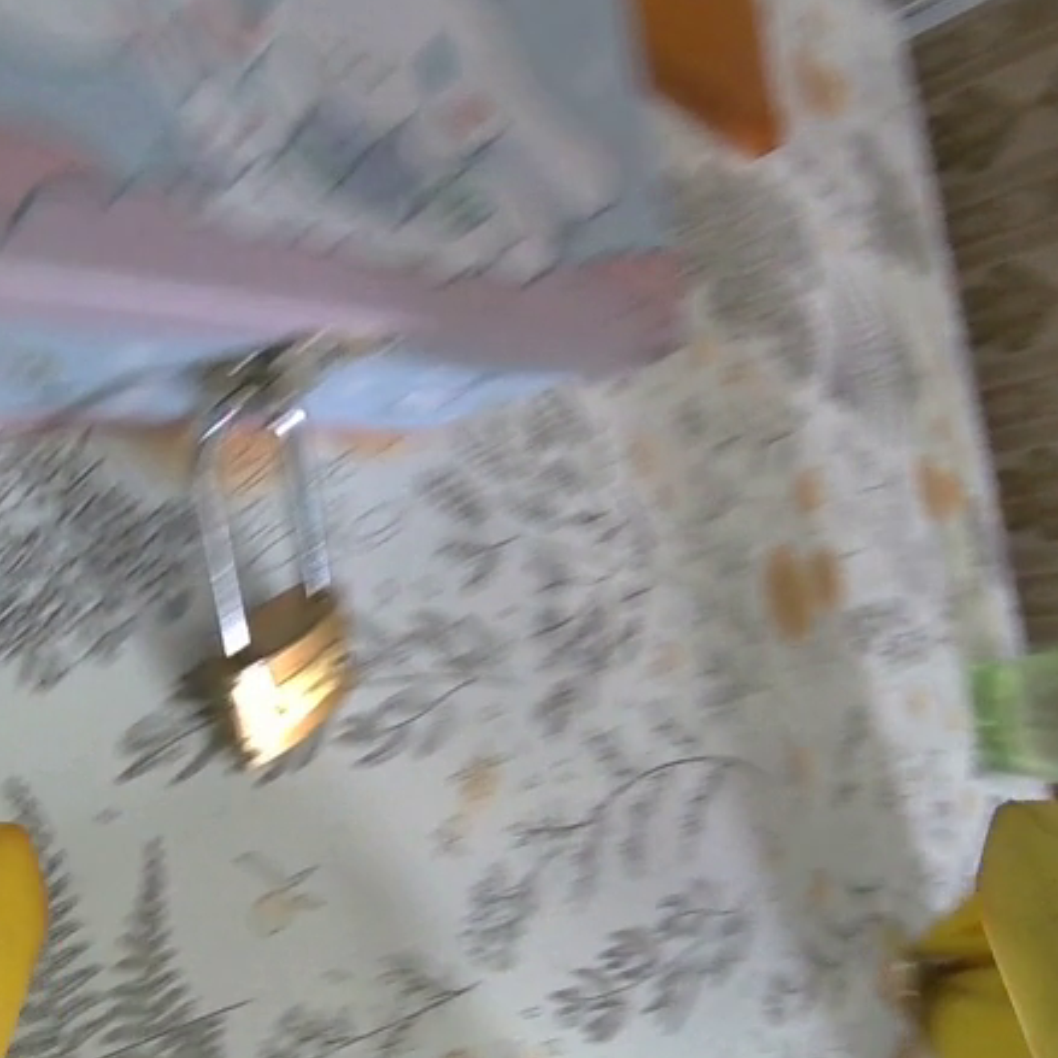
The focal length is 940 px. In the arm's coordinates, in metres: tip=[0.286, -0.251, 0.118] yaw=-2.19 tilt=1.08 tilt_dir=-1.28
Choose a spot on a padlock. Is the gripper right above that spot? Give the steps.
Padlock: at (280, 673)
Going straight down, the gripper lands at: (61, 853)
Error right in the picture ≈ 0.027 m
Error up in the picture ≈ 0.031 m
Picture right, in the arm's axes = (cos(yaw), sin(yaw)) = (cos(-2.19), sin(-2.19)) = (-0.580, -0.814)
Picture up, in the arm's axes = (-sin(yaw), cos(yaw)) = (0.814, -0.580)
Move = error right × picture right + error up × picture up = 0.027 × (-0.580, -0.814) + 0.031 × (0.814, -0.580) = (0.010, -0.040) m
Target = tip + move = (0.286, -0.251) + (0.010, -0.040) = (0.296, -0.291) m
Distance to move = √(0.010² + (-0.040)²) = 0.041 m
Lined up (within 0.02 m)? 0.041 ≥ 0.02, so no
